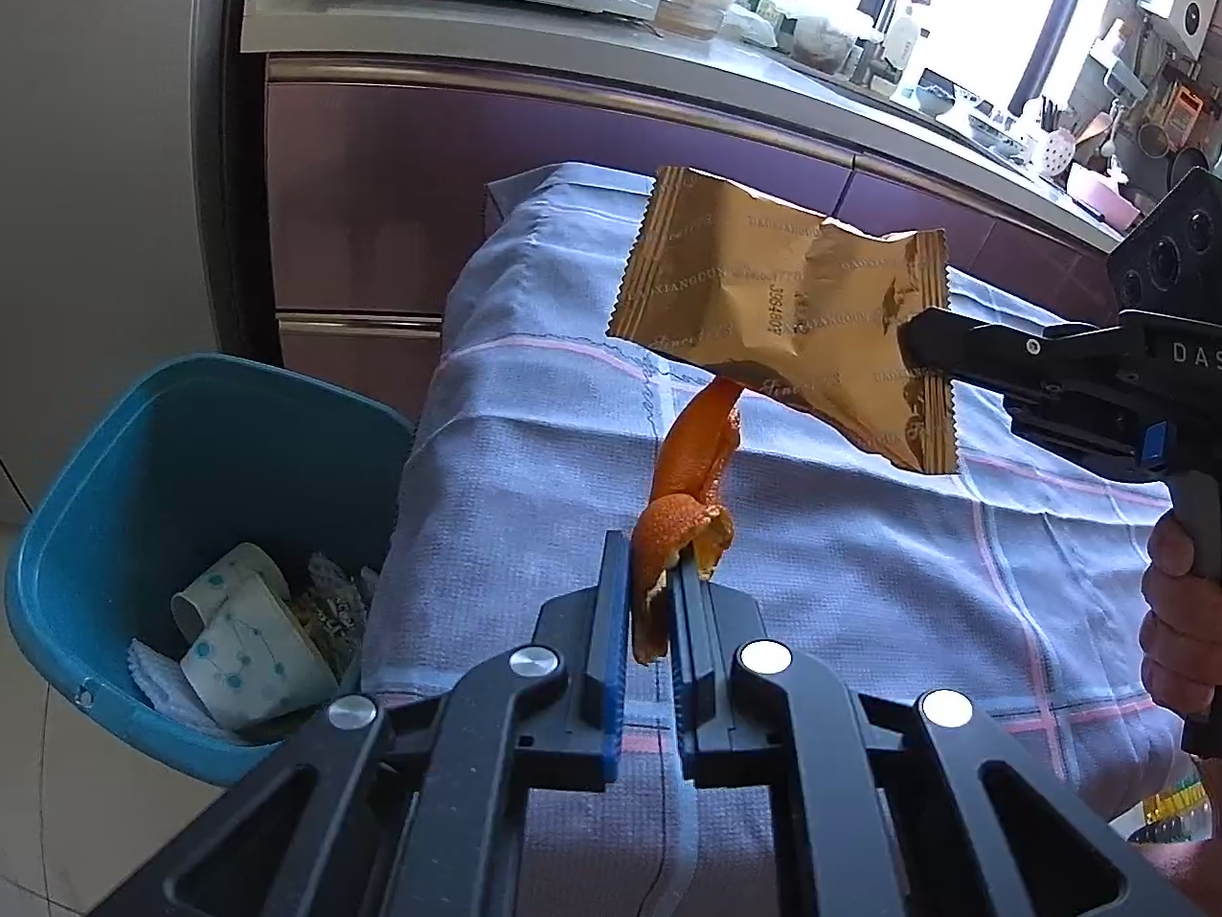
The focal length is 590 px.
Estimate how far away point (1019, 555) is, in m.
0.241
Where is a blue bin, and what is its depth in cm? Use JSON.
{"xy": [159, 447], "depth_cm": 24.3}
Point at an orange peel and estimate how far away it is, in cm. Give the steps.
Pixel: (686, 485)
Opposite edges: (644, 508), (732, 537)
Span in pixels = √((732 - 644)² + (537 - 508)²) = 93 px
True span ≈ 2.0 cm
Distance from the camera = focal length · true span / span in pixels = 590 · 2.0 / 93 = 12.7 cm
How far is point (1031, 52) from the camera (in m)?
1.365
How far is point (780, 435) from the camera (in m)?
0.251
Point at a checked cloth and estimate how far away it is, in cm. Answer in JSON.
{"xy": [877, 561], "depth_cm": 21.4}
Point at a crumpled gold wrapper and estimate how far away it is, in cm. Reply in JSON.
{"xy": [791, 312], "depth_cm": 19.7}
